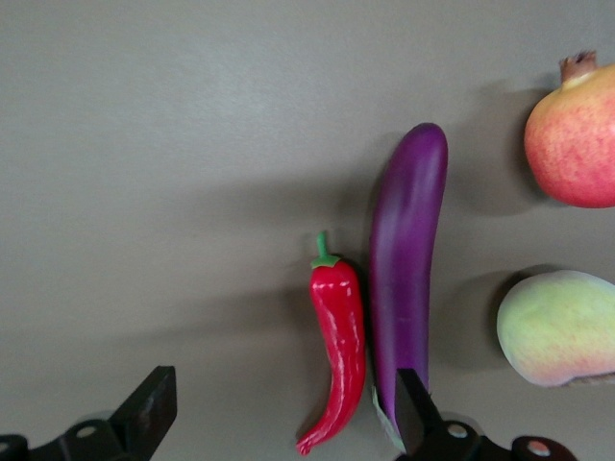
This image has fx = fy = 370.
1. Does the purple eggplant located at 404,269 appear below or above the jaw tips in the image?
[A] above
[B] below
[A] above
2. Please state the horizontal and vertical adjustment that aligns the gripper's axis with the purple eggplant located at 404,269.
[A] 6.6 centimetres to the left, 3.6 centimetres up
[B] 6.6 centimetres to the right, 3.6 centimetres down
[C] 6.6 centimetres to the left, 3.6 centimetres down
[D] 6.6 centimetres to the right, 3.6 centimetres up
[D] 6.6 centimetres to the right, 3.6 centimetres up
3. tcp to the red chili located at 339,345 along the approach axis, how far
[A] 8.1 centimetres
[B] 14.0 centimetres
[A] 8.1 centimetres
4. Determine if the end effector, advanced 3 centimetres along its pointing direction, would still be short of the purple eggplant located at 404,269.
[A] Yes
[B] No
[A] Yes
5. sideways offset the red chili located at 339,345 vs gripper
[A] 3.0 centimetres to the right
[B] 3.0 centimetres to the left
[A] 3.0 centimetres to the right
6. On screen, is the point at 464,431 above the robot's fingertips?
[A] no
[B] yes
[A] no
